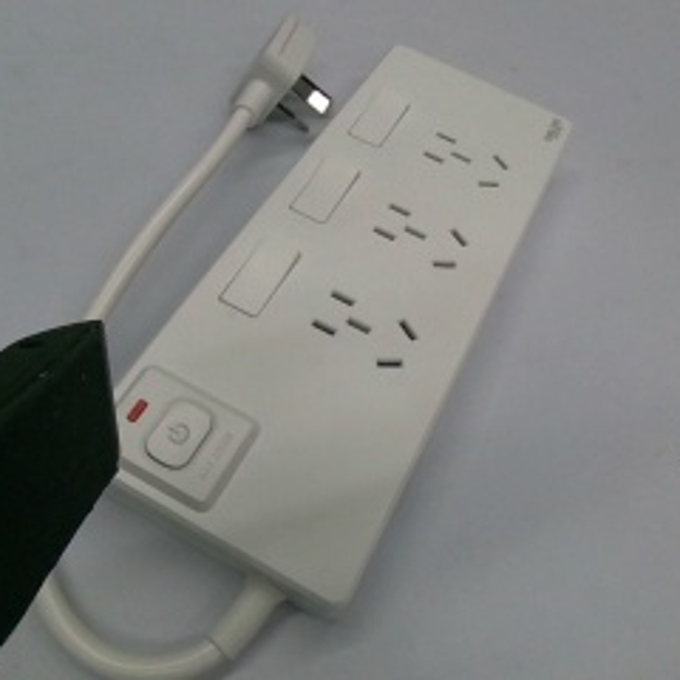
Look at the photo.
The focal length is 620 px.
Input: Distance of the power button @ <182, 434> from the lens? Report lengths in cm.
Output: 16.7 cm.
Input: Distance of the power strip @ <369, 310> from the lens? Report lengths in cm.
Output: 19.7 cm.
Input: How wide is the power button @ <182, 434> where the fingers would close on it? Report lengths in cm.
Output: 1.3 cm.
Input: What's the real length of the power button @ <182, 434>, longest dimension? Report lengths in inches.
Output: 0.7 in.
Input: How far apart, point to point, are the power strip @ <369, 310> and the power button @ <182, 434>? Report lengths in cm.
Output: 6.9 cm.
